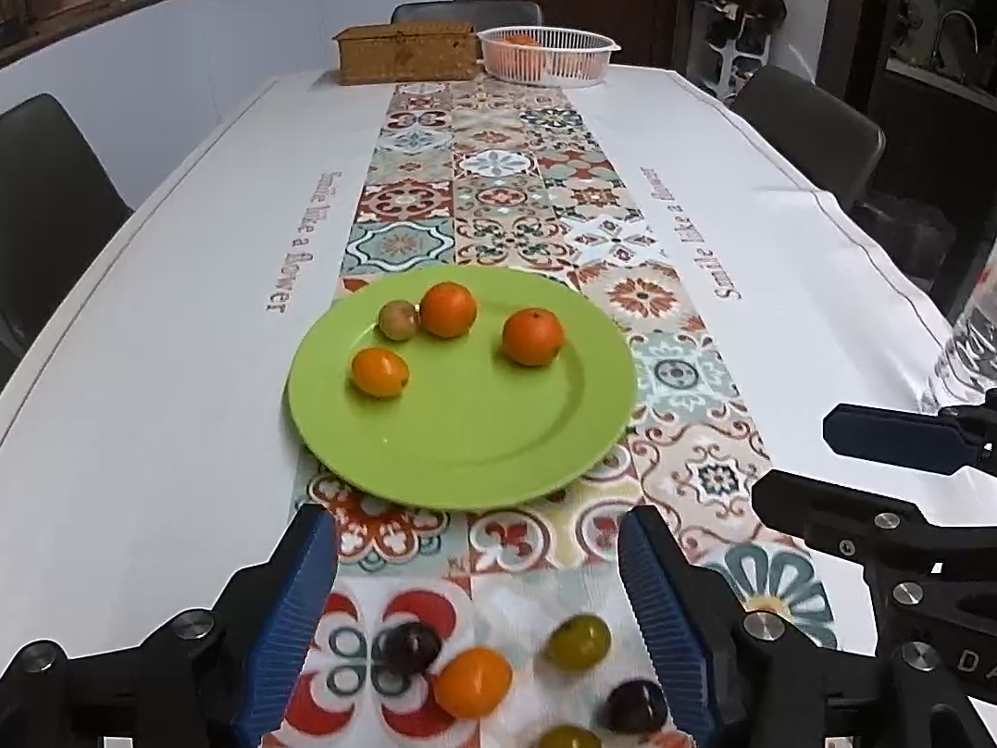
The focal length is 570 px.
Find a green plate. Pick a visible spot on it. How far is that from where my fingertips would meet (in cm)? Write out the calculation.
Where the fingertips would meet: pixel (476, 518), depth ≈ 13.1 cm
Green plate: pixel (484, 443), depth ≈ 33.0 cm
Forward = object depth - fingertip depth = 33.0 - 13.1 = 19.9 cm
Right of the fingertips ≈ 0.4 cm
Down from the fingertips ≈ 0.8 cm
Straight-line distance = √(forward² + right² + down²) = √(19.9² + 0.4² + 0.8²) = 19.9 cm
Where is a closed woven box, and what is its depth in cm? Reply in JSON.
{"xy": [406, 53], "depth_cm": 91.1}
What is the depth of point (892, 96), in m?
1.509
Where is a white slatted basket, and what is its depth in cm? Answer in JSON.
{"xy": [549, 53], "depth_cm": 88.8}
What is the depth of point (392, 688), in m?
0.229
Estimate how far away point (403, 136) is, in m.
0.717
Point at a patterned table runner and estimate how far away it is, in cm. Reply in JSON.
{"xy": [484, 185], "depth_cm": 59.5}
